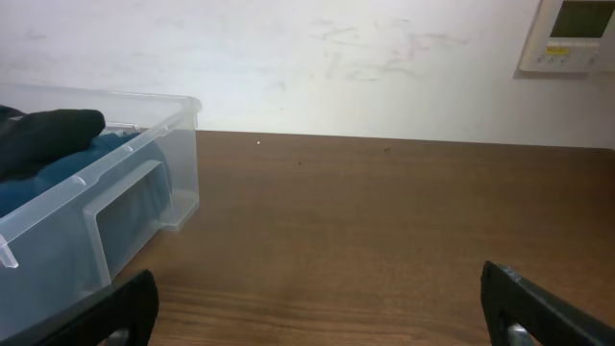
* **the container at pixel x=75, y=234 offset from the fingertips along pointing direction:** 11.3 centimetres.
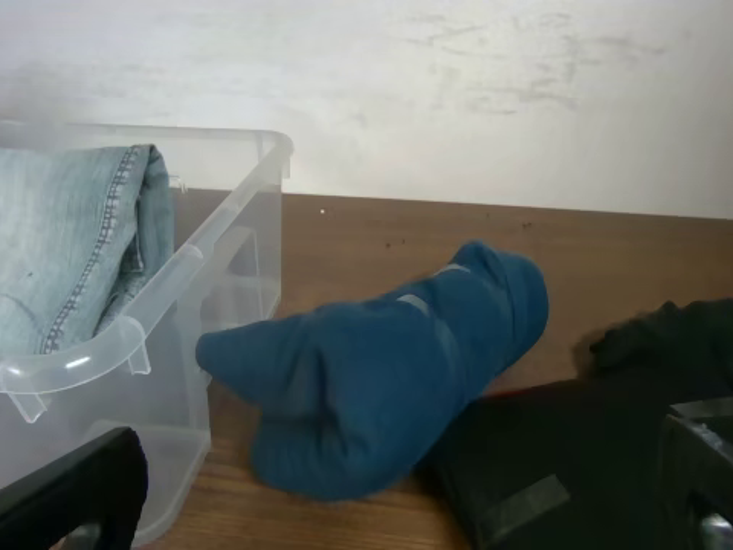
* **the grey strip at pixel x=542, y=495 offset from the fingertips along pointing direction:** 8.4 centimetres.
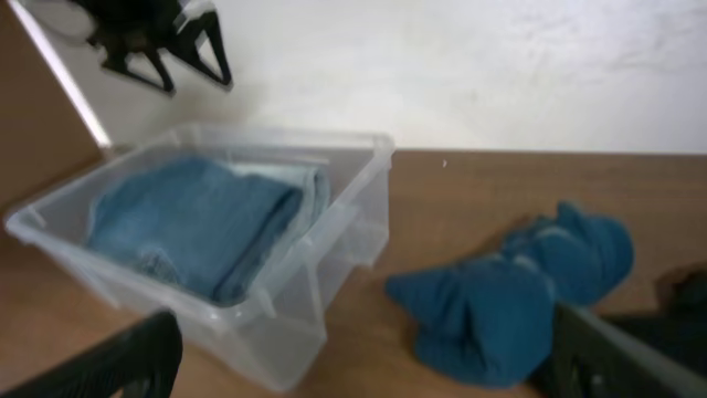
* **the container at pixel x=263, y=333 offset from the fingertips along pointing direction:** 13.4 centimetres.
